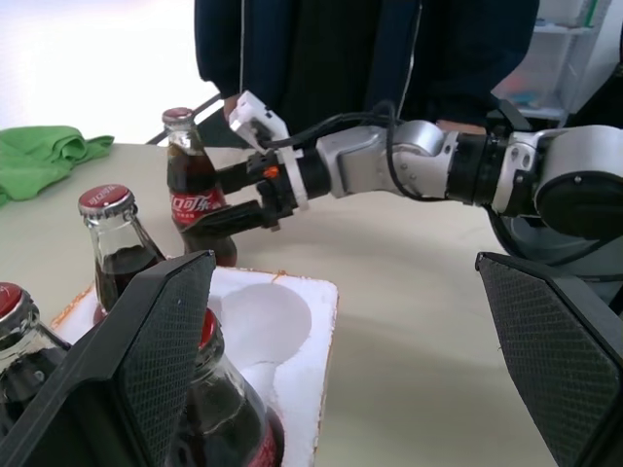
Which of the point at <259, 75> and the point at <522, 275> is the camera farther from? Return JSON.
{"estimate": "point at <259, 75>"}

depth of the point at <230, 220>
Use centimeters. Return JSON.
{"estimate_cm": 37.2}

Range to the point at <598, 239> (centimeters)? Return JSON.
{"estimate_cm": 28.4}

Is the point at <281, 373> less than 13 centimetres out from the lens? Return JSON.
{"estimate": false}

distance from the point at <259, 75> to the point at <230, 220> (centimeters)? Return JSON.
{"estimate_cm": 42.5}

